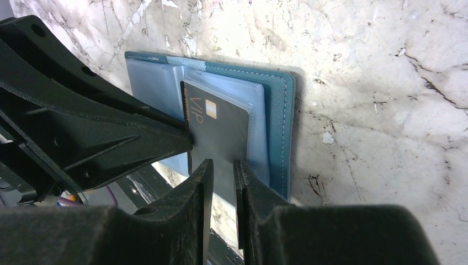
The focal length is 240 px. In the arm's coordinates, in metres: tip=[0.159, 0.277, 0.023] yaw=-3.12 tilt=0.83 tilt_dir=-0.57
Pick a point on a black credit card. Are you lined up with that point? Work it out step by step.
Black credit card: pixel (217, 120)
Where the gripper would land if it went straight down: (232, 158)
Offset right in the picture ≈ -0.011 m
Offset up in the picture ≈ 0.024 m
Picture right, in the arm's axes = (cos(yaw), sin(yaw)) = (cos(-3.12), sin(-3.12)) = (-1.000, -0.022)
Picture up, in the arm's axes = (-sin(yaw), cos(yaw)) = (0.022, -1.000)
Move = offset right × picture right + offset up × picture up = -0.011 × (-1.000, -0.022) + 0.024 × (0.022, -1.000) = (0.012, -0.024) m
Goal = tip + move = (0.159, 0.277) + (0.012, -0.024) = (0.171, 0.253) m
Distance to move = √(0.012² + (-0.024)²) = 0.027 m
Lined up (within 0.02 m)? 0.027 ≥ 0.02, so no
